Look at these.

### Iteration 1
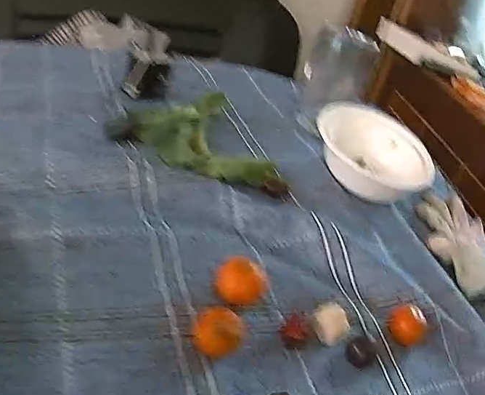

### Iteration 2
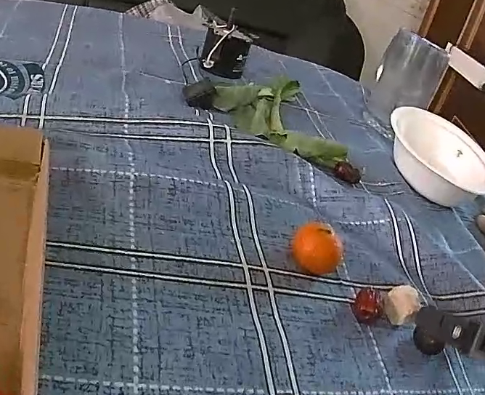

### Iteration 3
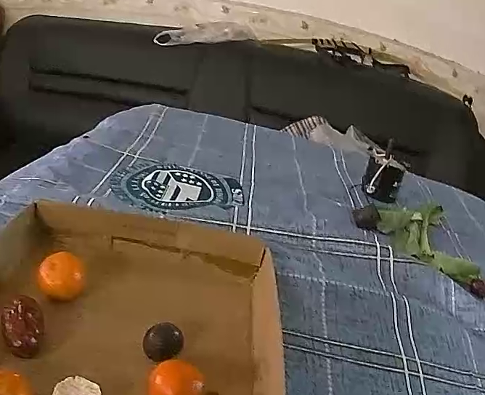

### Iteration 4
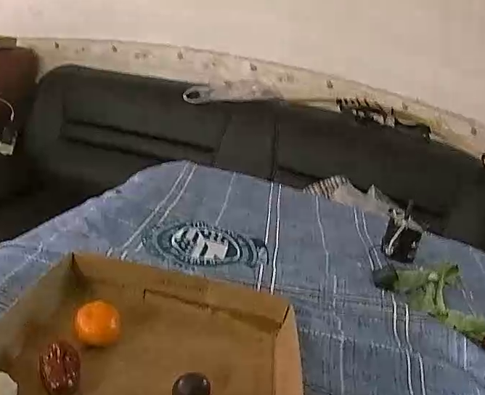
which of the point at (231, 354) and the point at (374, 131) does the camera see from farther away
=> the point at (374, 131)
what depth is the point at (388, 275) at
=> 548 mm
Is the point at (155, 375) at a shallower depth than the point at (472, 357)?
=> yep
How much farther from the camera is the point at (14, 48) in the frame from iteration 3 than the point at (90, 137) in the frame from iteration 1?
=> 1103 mm
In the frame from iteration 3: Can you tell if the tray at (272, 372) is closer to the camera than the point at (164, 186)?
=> yep
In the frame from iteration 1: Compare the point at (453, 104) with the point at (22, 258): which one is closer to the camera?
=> the point at (22, 258)
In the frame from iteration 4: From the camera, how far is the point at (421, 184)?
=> 1462 mm
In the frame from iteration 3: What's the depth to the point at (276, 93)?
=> 1459 mm
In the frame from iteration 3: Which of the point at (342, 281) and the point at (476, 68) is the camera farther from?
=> the point at (476, 68)
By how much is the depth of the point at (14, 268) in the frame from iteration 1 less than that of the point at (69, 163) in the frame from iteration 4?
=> 1295 mm
